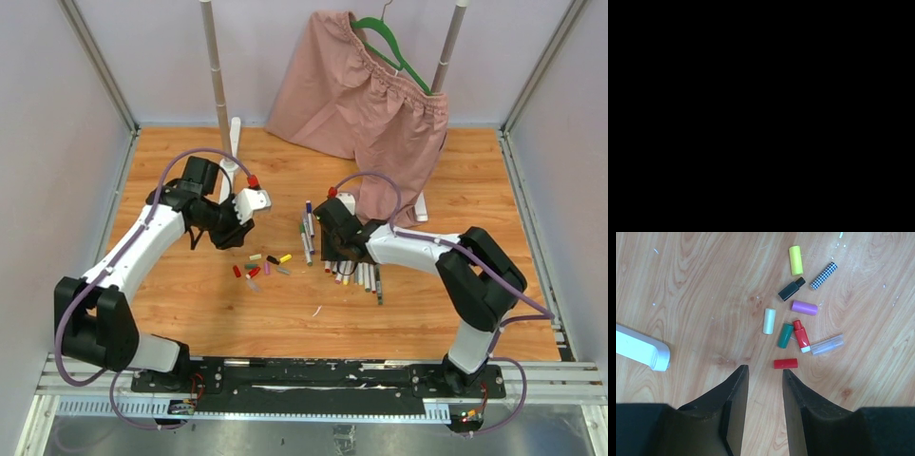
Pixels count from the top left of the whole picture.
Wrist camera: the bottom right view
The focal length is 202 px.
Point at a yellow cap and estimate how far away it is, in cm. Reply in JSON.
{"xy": [795, 260], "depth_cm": 22.7}
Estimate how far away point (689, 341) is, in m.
0.267
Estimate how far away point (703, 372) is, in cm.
27.7
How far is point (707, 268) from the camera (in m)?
0.244
